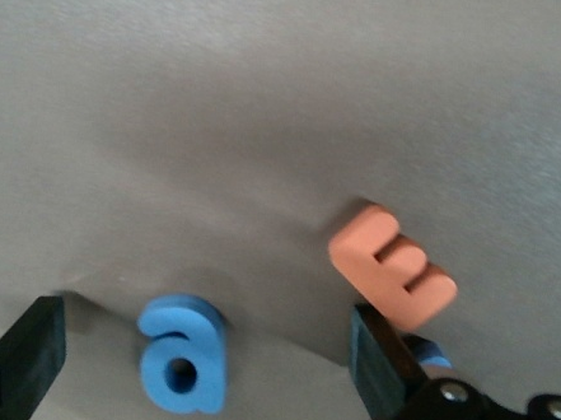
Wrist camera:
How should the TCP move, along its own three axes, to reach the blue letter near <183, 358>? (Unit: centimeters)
Left by 0.7cm / down by 0.3cm / back by 1.6cm.

